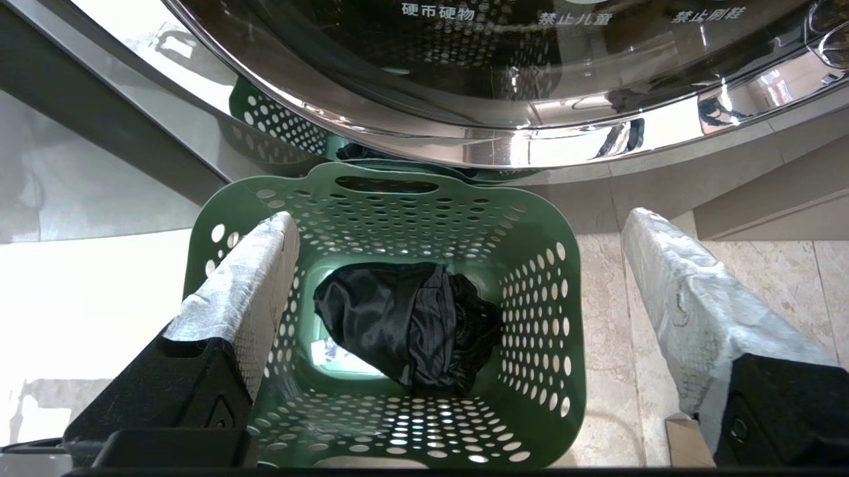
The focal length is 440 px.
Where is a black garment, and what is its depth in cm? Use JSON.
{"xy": [405, 315], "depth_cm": 59.1}
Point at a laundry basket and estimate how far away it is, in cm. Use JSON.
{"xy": [375, 216], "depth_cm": 52.7}
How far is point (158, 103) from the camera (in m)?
0.327
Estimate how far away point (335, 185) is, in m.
0.436
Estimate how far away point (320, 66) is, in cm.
27.1
